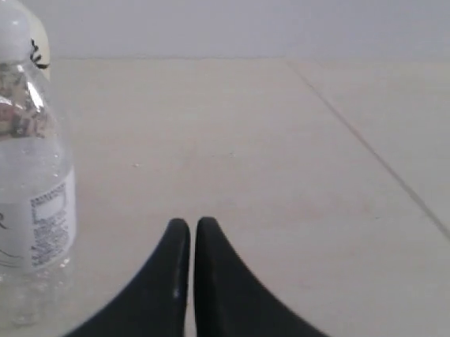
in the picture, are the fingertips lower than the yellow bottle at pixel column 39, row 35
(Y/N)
Y
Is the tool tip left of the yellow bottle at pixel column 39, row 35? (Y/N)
N
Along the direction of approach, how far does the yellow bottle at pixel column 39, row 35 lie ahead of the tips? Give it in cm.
18.0
